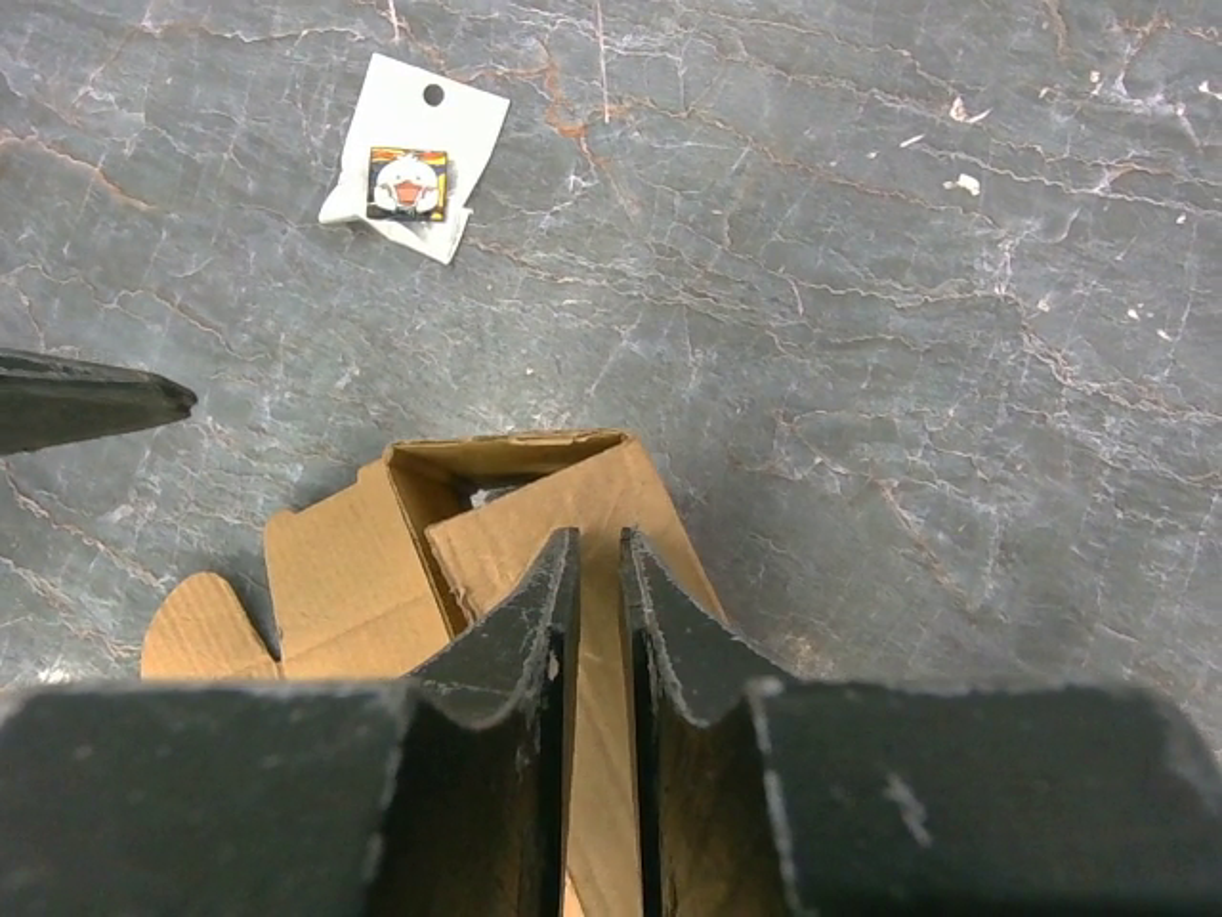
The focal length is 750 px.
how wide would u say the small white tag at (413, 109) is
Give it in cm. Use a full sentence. The span of the small white tag at (413, 109) from edge to edge is 4.8 centimetres.
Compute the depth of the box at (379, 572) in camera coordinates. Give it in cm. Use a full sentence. Along the camera's viewing axis, the box at (379, 572) is 25.6 centimetres out.
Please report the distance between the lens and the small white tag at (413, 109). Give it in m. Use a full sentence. The estimated depth of the small white tag at (413, 109) from the camera is 0.266 metres.
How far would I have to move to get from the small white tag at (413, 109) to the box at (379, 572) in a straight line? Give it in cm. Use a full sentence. The estimated distance from the box at (379, 572) to the small white tag at (413, 109) is 16.4 centimetres.
